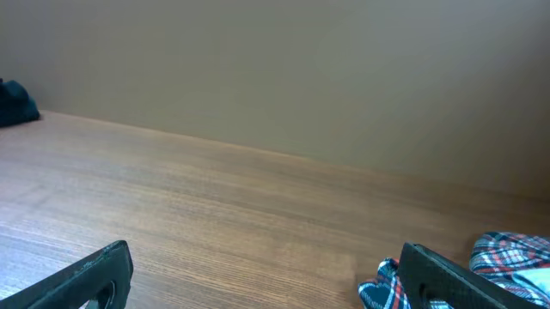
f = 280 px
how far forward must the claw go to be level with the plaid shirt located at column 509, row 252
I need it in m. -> 0.187
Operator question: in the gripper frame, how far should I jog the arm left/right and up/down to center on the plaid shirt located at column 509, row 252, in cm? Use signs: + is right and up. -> +28.9, -17.9
